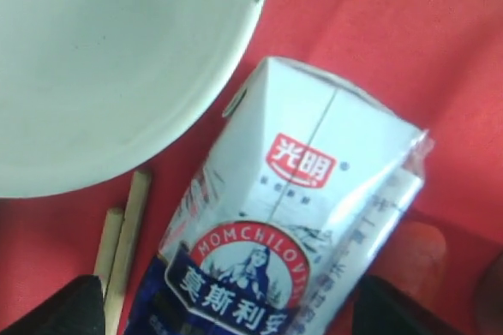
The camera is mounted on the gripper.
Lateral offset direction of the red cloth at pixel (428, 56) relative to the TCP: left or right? Right.
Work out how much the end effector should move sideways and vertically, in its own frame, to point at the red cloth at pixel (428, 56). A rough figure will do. Right: 7 cm, up: 7 cm.
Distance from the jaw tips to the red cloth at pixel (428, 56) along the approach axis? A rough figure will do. 5 cm.
